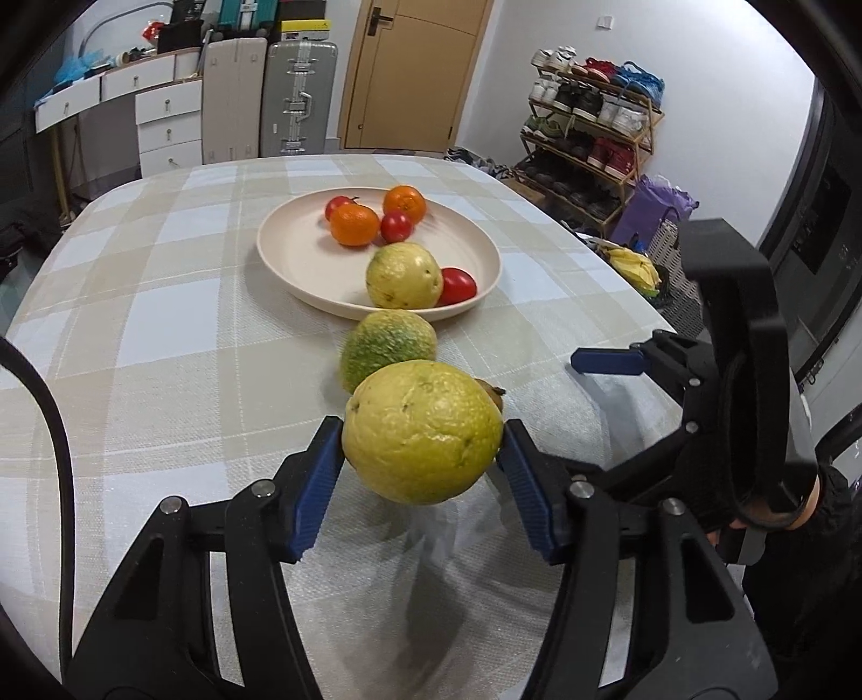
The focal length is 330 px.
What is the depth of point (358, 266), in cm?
25.3
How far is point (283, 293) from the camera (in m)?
0.219
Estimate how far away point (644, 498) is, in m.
0.097
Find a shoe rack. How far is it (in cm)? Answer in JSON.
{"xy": [586, 140], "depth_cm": 132.8}
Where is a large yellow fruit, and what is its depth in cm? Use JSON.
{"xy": [423, 431], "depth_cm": 9.0}
